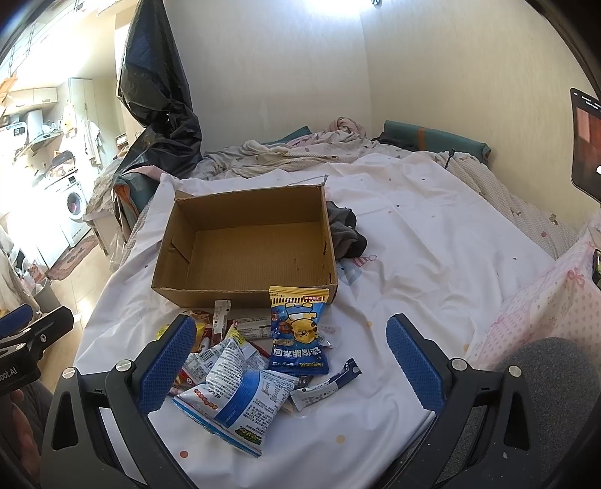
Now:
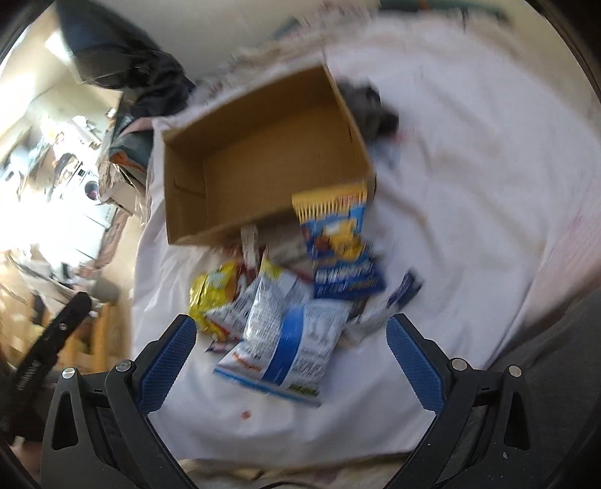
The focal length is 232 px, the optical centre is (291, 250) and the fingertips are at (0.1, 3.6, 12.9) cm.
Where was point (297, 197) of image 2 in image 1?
[274, 286]
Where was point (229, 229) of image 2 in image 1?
[207, 296]
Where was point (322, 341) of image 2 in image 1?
[272, 398]
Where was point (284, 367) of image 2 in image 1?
[237, 411]
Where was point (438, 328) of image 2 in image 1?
[370, 408]
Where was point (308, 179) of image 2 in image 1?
[282, 276]
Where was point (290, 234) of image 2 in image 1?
[256, 317]
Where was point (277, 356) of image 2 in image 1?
[233, 400]
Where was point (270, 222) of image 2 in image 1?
[239, 304]
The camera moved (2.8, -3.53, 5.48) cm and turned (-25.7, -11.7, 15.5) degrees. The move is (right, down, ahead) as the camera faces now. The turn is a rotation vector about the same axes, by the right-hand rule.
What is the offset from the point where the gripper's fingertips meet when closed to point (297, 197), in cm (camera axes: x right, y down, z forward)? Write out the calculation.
Match in image 1: (274, 286)
Lens distortion: small
With the camera's turn undone = (274, 286) rotated by (25.7, 11.7, -15.5) degrees = (318, 177)
Parallax in x = 318 - 297 = 21 px
Pixels from centre = 318 - 291 = 27 px
Depth = (focal length * move right - pixels from centre * move ahead) / parallax = (232 * 2.8 - 27 * 5.48) / 21 = (649.6 - 147.96) / 21 = 501.64 / 21 = 23.9 cm
Right of the camera = (x - centre x) * depth / focal length = (297 - 291) * 23.9 / 232 = 0.6 cm
Down from the camera = (y - centre y) * depth / focal length = (197 - 250) * 23.9 / 232 = -5.5 cm
From the fingertips = (right, down, depth) - fingertips = (0.6, -5.5, 23.9) - (0.1, 3.6, 12.9) = (0.5, -9.1, 11.0) cm
If I closed now, would that point be between the fingertips? no
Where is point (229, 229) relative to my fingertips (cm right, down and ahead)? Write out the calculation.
Match in image 1: (207, 296)
Lens distortion: too large to triangulate
Estimated depth ≈ 27.9 cm
Right of the camera ≈ -7.6 cm
Down from the camera ≈ -2.6 cm
From the fingertips = (right, down, depth) - fingertips = (-7.6, -2.6, 27.9) - (0.1, 3.6, 12.9) = (-7.7, -6.2, 15.0) cm
If I closed now, would that point be between the fingertips? no
